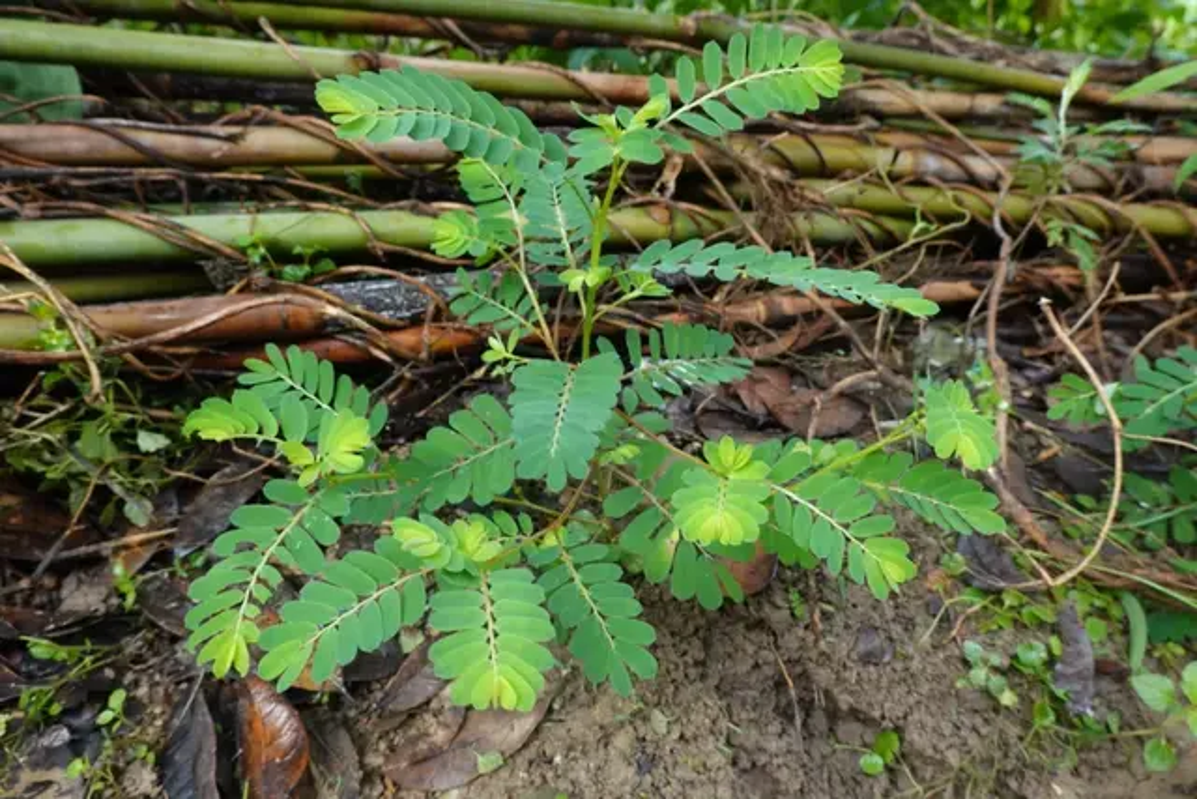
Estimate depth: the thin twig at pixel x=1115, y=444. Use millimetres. 257
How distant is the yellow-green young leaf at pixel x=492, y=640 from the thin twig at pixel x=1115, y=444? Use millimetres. 193
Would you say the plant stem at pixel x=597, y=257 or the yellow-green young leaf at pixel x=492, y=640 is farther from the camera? plant stem
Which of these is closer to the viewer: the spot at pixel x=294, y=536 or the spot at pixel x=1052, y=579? spot at pixel x=294, y=536
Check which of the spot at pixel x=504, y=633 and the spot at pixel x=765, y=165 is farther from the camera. spot at pixel x=765, y=165
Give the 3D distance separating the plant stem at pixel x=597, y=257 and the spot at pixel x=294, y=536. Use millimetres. 89
